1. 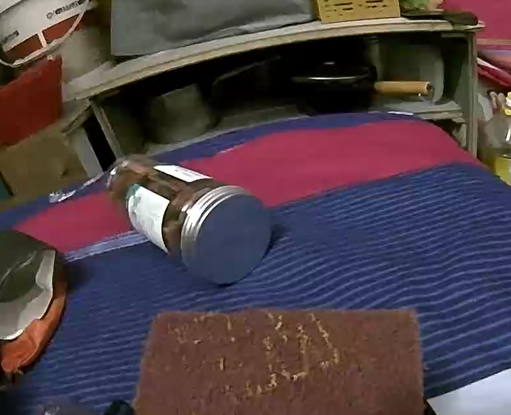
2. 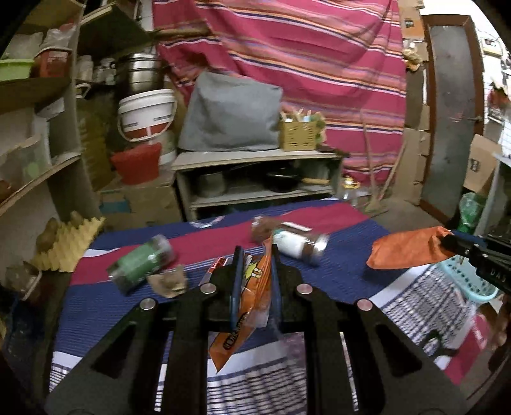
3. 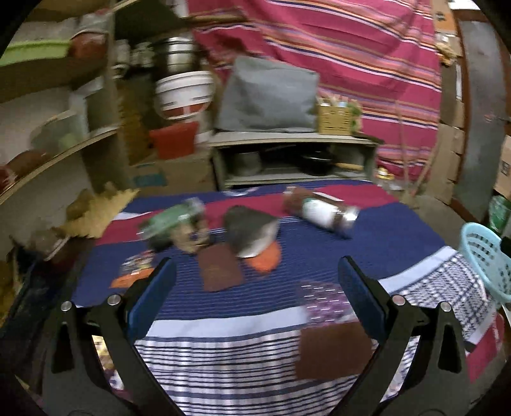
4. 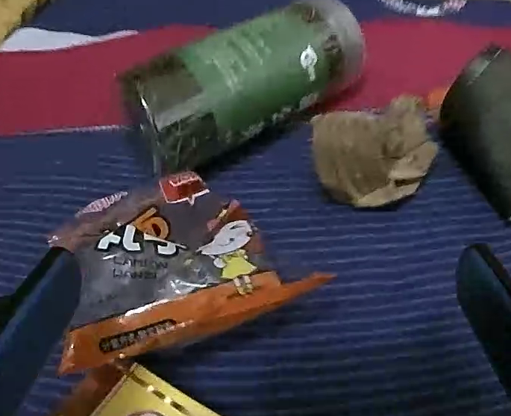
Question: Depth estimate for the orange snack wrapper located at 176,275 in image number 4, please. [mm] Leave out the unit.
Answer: 140

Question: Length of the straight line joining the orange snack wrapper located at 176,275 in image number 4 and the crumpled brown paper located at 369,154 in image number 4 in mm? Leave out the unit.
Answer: 103

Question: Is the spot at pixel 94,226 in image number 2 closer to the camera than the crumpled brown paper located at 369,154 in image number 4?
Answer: no

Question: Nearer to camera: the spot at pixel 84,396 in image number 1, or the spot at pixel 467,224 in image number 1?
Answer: spot at pixel 84,396 in image number 1

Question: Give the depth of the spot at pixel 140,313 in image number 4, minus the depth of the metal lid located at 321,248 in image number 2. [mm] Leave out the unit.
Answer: -174

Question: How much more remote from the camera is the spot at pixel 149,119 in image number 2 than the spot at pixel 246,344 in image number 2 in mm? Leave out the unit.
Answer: 540

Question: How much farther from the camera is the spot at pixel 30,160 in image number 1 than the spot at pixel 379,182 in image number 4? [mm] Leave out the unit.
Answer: 461

